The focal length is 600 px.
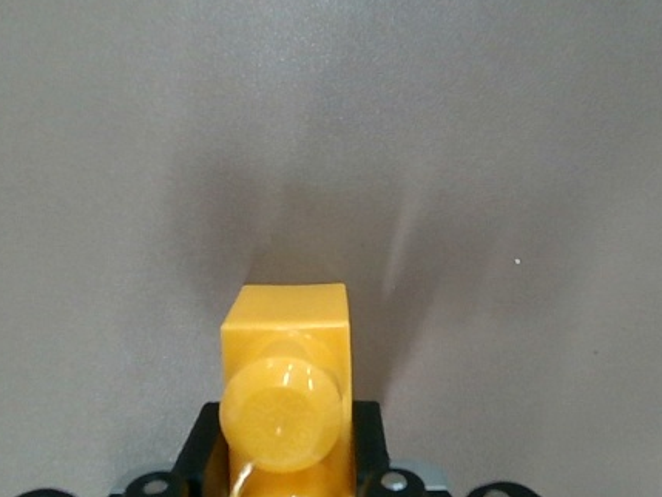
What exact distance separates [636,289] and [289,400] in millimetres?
113

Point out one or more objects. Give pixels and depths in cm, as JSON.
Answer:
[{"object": "block", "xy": [286, 374], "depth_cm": 13.1}]

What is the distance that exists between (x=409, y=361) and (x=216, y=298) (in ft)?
0.199

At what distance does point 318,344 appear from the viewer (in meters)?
0.143

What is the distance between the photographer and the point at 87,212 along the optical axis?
0.566 feet

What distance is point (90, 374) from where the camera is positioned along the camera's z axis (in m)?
0.182

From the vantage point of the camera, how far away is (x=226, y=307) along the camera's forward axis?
179 millimetres

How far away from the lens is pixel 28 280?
0.176 meters

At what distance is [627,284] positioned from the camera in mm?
178

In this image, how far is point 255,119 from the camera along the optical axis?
168mm

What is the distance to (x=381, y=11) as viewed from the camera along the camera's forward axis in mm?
163

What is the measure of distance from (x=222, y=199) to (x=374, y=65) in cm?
5.8

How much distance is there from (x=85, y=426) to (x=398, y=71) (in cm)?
14.2

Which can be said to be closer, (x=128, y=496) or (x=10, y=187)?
(x=128, y=496)

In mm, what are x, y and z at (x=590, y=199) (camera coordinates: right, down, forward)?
(76, -14, 174)

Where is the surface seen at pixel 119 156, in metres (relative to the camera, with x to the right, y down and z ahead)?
(-0.061, -0.026, 0.170)

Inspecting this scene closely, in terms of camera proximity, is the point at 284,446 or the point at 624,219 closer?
the point at 284,446
